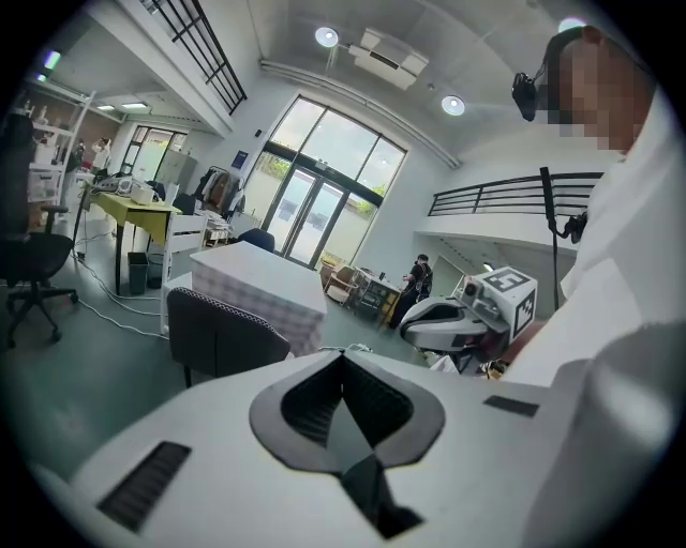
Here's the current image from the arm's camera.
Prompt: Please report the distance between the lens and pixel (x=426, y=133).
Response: 3.33 meters

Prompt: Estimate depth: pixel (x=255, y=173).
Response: 3.49 meters

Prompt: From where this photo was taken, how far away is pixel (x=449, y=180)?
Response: 3.77 meters

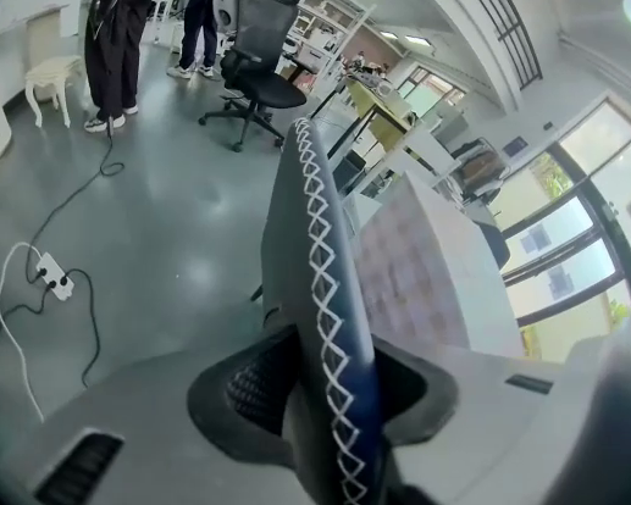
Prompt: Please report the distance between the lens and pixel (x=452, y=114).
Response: 2.81 meters

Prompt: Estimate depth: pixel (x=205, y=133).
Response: 1.07 meters

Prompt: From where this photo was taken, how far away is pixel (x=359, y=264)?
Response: 0.53 meters

